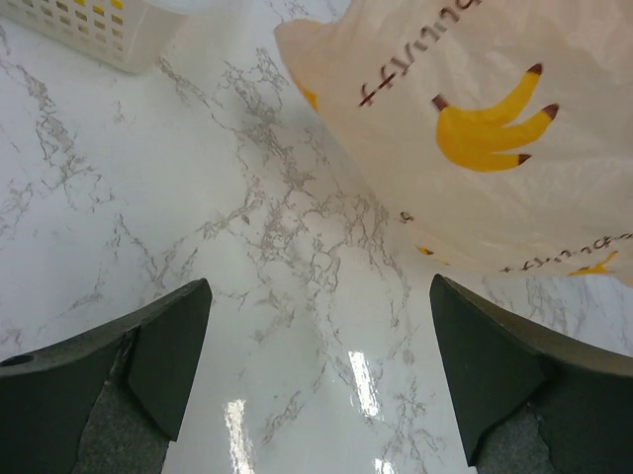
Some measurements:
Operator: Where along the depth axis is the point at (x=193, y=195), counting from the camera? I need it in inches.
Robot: The depth is 11.2 inches.
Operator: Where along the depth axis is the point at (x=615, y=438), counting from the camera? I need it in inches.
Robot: The depth is 2.3 inches.
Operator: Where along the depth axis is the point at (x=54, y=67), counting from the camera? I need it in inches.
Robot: The depth is 10.5 inches.
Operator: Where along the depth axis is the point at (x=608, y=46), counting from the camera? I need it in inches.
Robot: The depth is 6.5 inches.
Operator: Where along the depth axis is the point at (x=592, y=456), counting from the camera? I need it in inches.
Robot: The depth is 2.5 inches.
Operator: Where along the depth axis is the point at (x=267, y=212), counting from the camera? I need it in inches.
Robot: The depth is 12.3 inches.
